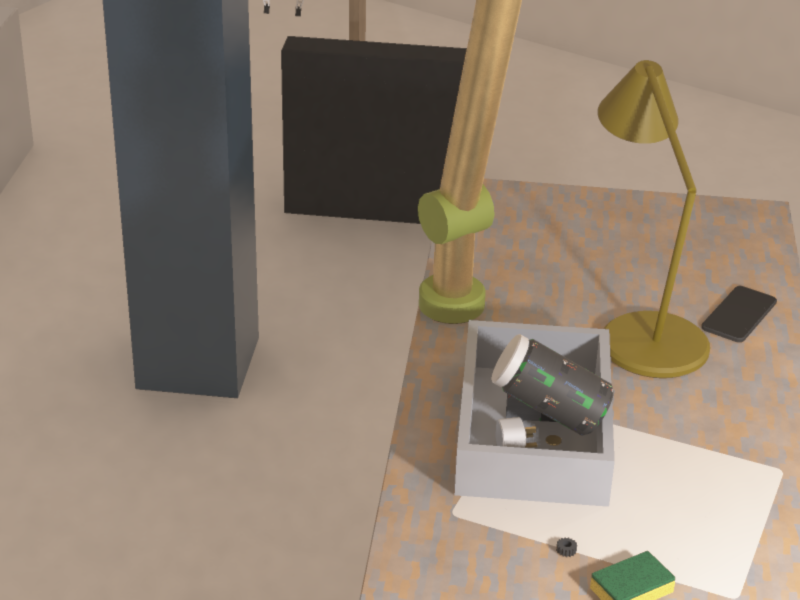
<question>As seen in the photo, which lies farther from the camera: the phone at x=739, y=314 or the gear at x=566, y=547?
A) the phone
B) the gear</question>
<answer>A</answer>
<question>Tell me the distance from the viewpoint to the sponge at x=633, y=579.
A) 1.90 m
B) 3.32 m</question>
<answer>A</answer>
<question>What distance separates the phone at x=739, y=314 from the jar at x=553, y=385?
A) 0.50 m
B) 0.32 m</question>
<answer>A</answer>
